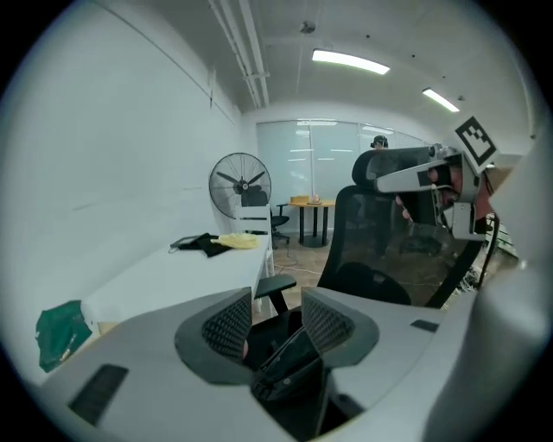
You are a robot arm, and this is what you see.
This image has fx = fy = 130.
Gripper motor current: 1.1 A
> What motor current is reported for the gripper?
It is 1.1 A.
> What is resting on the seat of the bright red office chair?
The office chair is black, not red.
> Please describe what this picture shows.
A wide-angle view from a gripper shows an office room with white walls, a black mesh chair, a white table with cloths on it, and a person in the background near a glass partition.
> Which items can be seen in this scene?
A large fan, a black mesh office chair, a white table, yellow and black cloths, a round wooden table, a person wearing a cap, ceiling lights and a second gripper with a square marker are visible.
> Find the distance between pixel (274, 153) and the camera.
2.62 meters
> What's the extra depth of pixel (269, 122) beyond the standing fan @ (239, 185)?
0.91 meters
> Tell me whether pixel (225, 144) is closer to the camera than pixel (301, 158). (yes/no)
yes
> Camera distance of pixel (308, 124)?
2.38 meters
